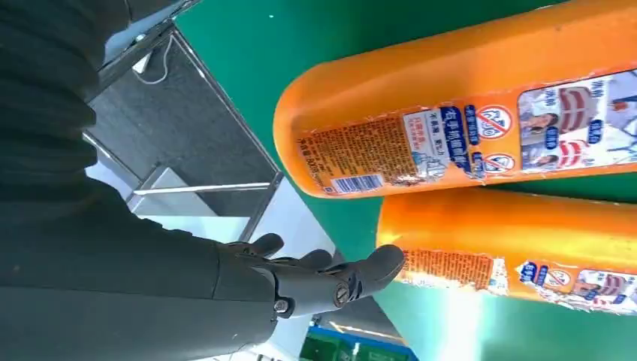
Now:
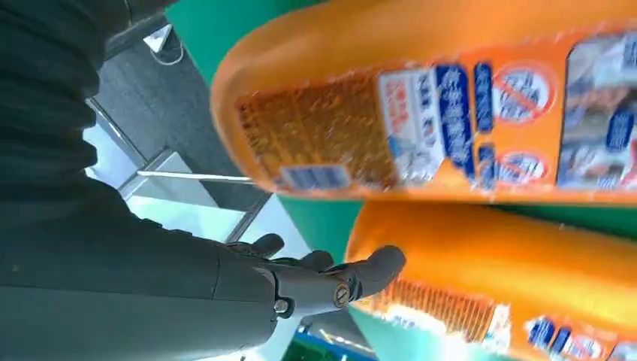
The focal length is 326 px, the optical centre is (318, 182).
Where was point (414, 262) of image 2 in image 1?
[429, 236]
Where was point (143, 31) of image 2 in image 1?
[131, 58]
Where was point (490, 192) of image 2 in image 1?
[482, 179]
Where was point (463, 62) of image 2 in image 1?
[457, 105]
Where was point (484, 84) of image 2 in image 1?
[471, 118]
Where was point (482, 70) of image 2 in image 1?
[469, 110]
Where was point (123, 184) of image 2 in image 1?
hidden
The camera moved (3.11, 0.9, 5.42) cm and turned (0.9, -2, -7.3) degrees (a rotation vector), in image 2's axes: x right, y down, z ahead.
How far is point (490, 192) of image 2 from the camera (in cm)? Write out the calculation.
Same point in image 1: (482, 179)
Lens distortion: small
Corrected for the turn = (482, 179) rotated by (-0.9, 2, 7.3) degrees = (495, 206)
Disparity in y = 206 - 192 = 14 px
Pixels from centre = 206 - 182 = 24 px
Depth = (focal length × move down - pixels from centre × move ahead) / disparity = (326 × 0.9 - 24 × 5.42) / 14 = (293.4 - 130.08) / 14 = 163.32 / 14 = 11.7 cm
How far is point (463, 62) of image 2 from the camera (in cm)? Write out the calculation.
Same point in image 1: (457, 105)
Lens distortion: small
Corrected for the turn = (457, 105) rotated by (-0.9, 2, 7.3) degrees = (479, 128)
Disparity in y = 128 - 62 = 66 px
Pixels from centre = 128 - 182 = -54 px
Depth = (focal length × move down - pixels from centre × move ahead) / disparity = (326 × 0.9 - (-54) × 5.42) / 66 = (293.4 - (-292.68)) / 66 = 586.08 / 66 = 8.9 cm
